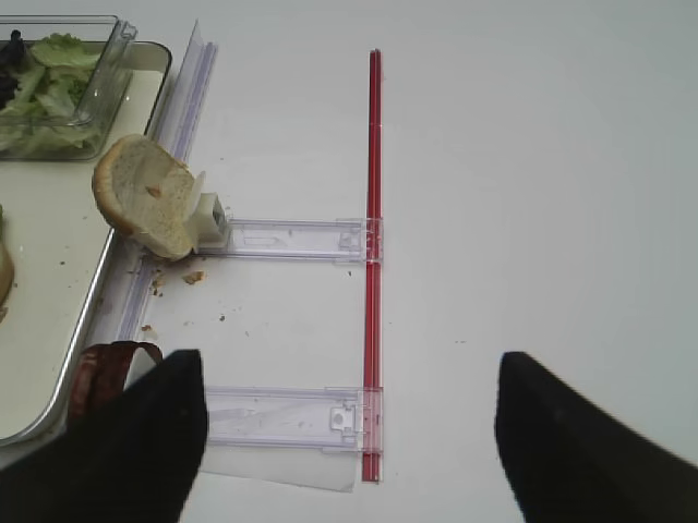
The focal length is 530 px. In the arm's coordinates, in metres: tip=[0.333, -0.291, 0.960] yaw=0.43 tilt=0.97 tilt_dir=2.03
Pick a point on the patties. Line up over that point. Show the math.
Patties: at (104, 371)
Going straight down, the gripper lands at: (360, 522)
Gap right in the picture ≈ -0.136 m
Gap up in the picture ≈ 0.065 m
Picture right, in the arm's axes = (cos(yaw), sin(yaw)) = (cos(0.43), sin(0.43)) = (0.909, 0.417)
Picture up, in the arm's axes = (-sin(yaw), cos(yaw)) = (-0.417, 0.909)
Move = gap right * picture right + gap up * picture up = -0.136 * (0.909, 0.417) + 0.065 * (-0.417, 0.909) = (-0.151, 0.002) m
New position = tip + move = (0.333, -0.291) + (-0.151, 0.002) = (0.182, -0.289) m
Distance to move = sqrt((-0.151)^2 + 0.002^2) = 0.151 m
Already lined up (within 0.02 m)? 0.151 >= 0.02, so no
